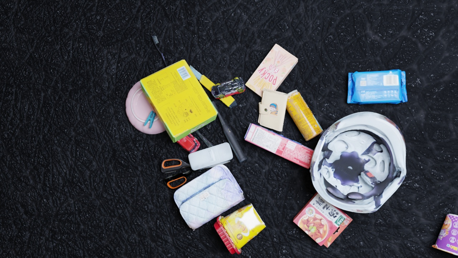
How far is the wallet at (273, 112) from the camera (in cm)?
97.4
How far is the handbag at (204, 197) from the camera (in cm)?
100.1
